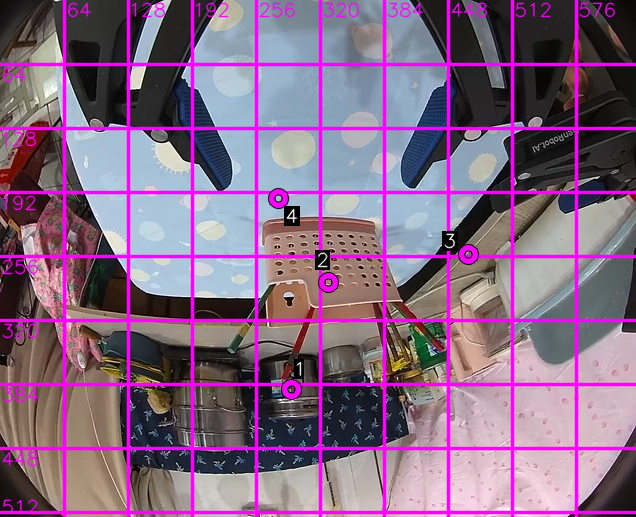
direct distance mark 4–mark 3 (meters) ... 0.383
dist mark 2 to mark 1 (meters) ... 0.688
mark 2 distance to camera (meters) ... 0.314
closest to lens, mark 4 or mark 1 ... mark 4
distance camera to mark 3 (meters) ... 0.432
